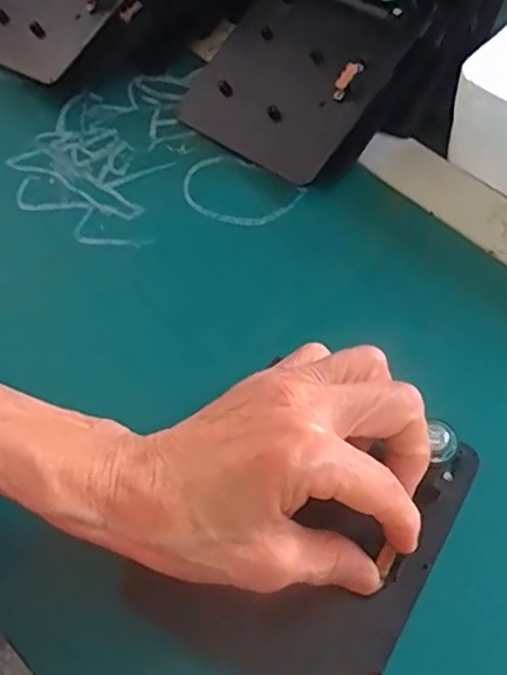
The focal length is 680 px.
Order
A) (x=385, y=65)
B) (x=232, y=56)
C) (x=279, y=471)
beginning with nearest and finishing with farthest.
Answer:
(x=279, y=471) < (x=385, y=65) < (x=232, y=56)

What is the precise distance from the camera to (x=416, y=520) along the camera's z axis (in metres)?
0.259

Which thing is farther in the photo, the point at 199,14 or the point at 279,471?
the point at 199,14

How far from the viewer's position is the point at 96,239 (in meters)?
0.402

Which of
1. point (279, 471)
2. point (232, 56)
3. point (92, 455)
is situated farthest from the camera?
point (232, 56)

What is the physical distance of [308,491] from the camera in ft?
0.755

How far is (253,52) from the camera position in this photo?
44.2cm

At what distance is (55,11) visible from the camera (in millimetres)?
474

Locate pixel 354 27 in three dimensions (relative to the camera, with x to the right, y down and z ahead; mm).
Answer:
(61, -182, 412)

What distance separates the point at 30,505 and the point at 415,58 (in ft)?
1.094

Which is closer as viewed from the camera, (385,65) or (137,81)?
(385,65)

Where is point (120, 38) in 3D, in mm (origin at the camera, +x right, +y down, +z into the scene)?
(-82, -190, 466)

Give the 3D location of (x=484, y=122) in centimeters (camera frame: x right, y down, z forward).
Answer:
(12.9, -11.9, 37.6)

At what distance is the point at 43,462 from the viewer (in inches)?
9.62

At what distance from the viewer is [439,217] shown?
38.6 cm

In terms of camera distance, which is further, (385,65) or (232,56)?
(232,56)

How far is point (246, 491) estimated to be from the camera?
0.745 feet

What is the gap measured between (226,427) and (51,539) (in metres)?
0.119

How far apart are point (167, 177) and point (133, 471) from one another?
0.730 feet

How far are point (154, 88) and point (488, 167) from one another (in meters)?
0.221

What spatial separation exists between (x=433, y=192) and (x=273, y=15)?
0.156 metres

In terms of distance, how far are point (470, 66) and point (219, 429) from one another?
252 mm

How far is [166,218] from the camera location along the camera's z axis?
15.86 inches
